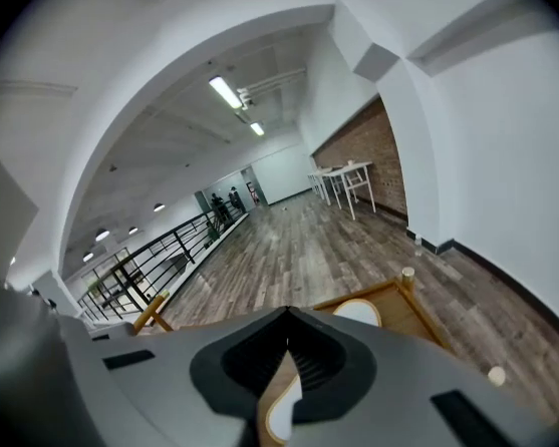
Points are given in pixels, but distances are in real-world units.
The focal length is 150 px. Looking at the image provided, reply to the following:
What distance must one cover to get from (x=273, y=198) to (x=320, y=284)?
4.69 metres

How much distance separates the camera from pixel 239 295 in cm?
160.5

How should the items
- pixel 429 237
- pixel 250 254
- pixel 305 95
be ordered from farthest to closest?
pixel 305 95 > pixel 250 254 > pixel 429 237

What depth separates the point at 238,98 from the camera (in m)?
2.57

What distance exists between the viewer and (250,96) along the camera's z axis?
2576 mm

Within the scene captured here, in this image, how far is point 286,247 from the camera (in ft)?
7.41

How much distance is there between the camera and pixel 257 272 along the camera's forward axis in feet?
6.31

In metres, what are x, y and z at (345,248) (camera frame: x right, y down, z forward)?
(0.740, 0.270, 1.589)

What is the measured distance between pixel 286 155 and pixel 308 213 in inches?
122.63

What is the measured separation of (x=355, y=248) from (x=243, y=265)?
165.2 centimetres

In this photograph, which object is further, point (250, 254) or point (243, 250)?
point (243, 250)

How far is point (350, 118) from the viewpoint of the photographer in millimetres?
1721

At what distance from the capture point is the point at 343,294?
1.04 metres

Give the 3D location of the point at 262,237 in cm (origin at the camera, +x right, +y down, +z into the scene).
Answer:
(-36.5, 28.7, 320.9)

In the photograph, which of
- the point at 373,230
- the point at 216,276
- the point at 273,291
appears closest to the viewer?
the point at 273,291

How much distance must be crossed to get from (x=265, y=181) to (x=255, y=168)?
61.4 cm

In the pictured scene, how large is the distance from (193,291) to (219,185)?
4259 millimetres

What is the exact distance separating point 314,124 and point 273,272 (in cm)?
350.7

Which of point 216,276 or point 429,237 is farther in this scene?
point 216,276

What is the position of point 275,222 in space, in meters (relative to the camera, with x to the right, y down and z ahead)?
(-0.103, -0.013, 3.813)

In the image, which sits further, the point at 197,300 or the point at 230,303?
the point at 197,300

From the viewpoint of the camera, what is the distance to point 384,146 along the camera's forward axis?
143.3 centimetres

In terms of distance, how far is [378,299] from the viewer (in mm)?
254
